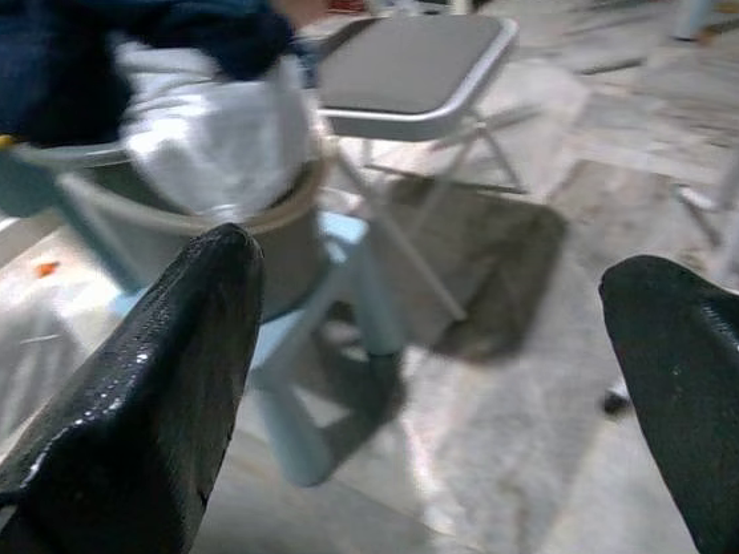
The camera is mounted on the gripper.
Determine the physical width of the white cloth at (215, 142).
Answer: 16.6cm.
